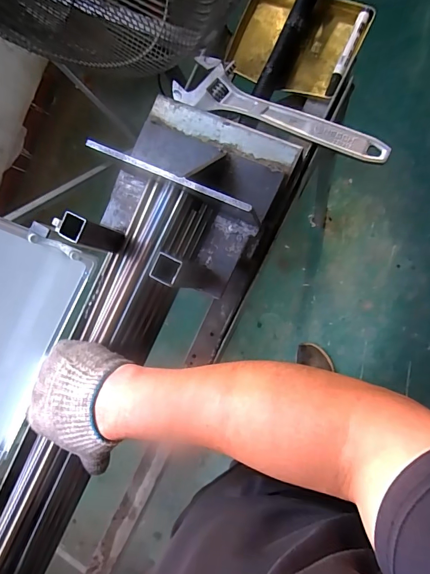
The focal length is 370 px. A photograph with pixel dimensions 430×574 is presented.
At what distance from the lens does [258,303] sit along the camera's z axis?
1.40 meters

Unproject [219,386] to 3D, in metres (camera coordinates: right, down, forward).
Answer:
(0.004, 0.087, 0.324)

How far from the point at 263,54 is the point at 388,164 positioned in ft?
3.23

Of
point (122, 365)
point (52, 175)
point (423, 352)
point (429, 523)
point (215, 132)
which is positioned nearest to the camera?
point (429, 523)

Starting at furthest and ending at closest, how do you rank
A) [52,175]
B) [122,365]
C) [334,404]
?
[52,175], [122,365], [334,404]

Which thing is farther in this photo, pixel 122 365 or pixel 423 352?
pixel 423 352

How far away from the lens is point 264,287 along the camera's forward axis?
4.573 feet

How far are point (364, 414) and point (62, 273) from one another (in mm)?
828

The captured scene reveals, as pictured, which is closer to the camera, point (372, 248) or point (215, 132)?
point (215, 132)

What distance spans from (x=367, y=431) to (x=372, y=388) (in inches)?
1.59

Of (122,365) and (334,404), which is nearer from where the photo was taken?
(334,404)

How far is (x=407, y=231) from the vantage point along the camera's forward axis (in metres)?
1.32

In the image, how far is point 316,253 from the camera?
135.3 cm

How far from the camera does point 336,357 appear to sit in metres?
1.31

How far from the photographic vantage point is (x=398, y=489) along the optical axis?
21.7 centimetres

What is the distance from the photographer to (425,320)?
1.30 meters

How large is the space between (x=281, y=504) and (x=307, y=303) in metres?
1.06

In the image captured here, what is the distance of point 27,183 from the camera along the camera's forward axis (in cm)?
169.2

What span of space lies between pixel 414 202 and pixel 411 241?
0.472 feet

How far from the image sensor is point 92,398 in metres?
0.35

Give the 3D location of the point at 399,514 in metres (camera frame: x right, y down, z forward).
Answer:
(0.104, 0.128, 0.209)

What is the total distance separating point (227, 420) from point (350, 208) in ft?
4.01

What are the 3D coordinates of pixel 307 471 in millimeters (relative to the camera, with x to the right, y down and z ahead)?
(72, 144, 290)
